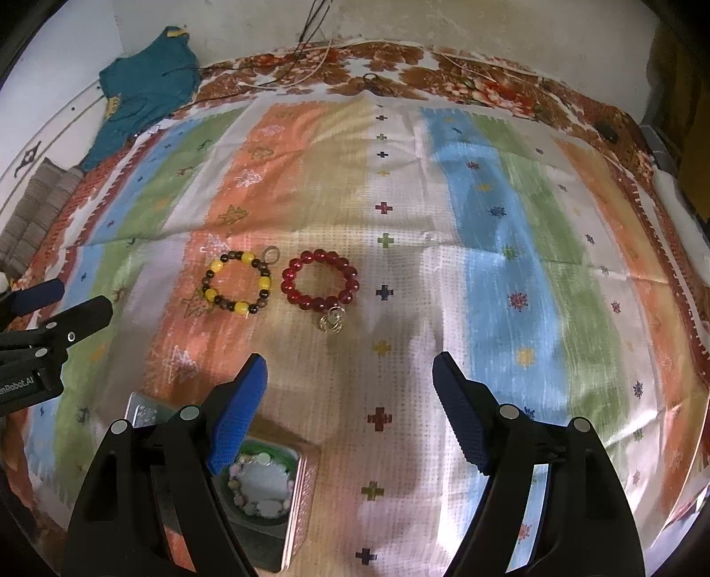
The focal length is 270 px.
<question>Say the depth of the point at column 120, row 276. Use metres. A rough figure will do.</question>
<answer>Roughly 0.26 metres.</answer>
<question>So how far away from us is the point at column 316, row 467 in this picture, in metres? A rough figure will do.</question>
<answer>Depth: 0.17 metres.</answer>
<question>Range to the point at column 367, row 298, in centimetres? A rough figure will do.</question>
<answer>Its depth is about 25 centimetres.</answer>
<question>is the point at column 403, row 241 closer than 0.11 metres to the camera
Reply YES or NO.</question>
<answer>NO.</answer>
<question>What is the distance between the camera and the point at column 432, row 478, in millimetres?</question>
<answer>I'd say 162 millimetres.</answer>
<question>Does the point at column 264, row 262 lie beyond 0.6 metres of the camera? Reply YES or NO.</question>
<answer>NO.</answer>
